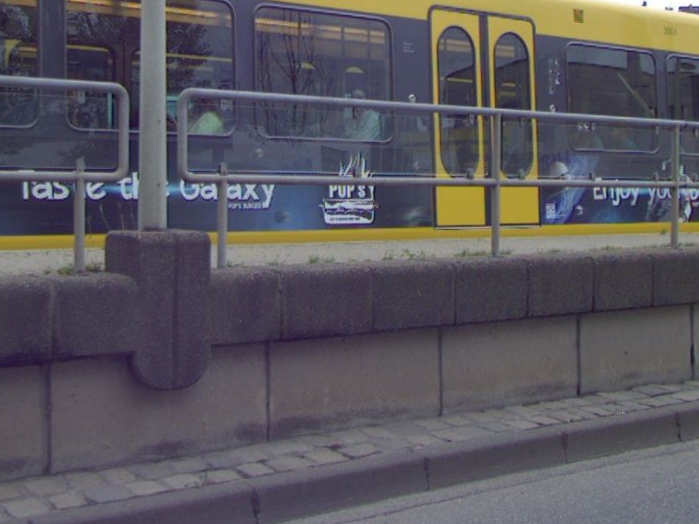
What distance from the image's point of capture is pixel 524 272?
585 cm

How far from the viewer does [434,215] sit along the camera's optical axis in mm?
8889

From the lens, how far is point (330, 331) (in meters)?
5.08

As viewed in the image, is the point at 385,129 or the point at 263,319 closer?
the point at 263,319

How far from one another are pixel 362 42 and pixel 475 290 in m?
6.08

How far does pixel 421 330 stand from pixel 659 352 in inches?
89.4

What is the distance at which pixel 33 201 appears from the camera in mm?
6487

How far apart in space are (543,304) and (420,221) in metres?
2.92

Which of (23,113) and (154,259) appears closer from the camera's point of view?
(154,259)

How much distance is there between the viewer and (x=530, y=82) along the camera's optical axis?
971cm

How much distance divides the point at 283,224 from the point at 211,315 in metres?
3.42

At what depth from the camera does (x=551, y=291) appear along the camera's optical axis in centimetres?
601

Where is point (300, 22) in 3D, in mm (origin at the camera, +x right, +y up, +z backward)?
(-560, 2598, -10277)

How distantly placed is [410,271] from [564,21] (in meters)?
5.69

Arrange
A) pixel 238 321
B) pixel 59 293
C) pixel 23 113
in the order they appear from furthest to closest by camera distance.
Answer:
1. pixel 23 113
2. pixel 238 321
3. pixel 59 293

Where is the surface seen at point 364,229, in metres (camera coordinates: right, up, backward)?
(0.11, 0.28, -8.41)

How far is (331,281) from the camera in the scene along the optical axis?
494cm

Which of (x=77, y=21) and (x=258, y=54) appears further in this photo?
(x=258, y=54)

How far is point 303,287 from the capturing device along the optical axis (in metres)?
4.82

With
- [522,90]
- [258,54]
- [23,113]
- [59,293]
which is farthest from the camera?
[258,54]

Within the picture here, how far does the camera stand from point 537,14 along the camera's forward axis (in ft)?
32.0

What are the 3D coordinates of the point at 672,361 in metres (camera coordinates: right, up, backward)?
(2.24, -0.65, -7.00)

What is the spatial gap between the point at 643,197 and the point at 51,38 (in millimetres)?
6970
